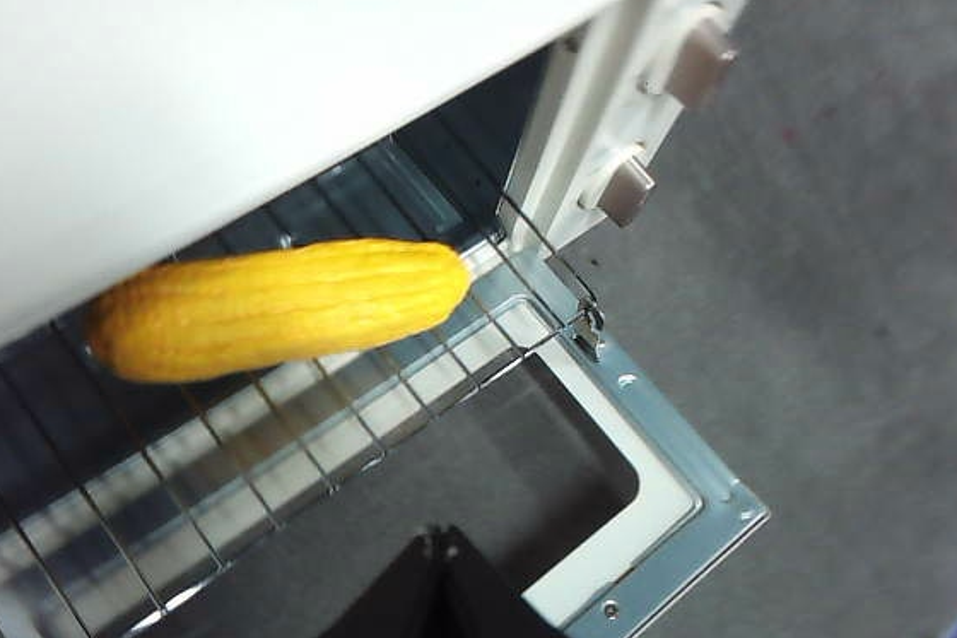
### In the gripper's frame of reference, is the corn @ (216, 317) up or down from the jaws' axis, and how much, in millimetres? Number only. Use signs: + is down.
-6

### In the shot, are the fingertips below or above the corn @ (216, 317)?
Below.

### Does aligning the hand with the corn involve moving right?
No.

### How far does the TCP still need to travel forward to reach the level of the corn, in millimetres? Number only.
144

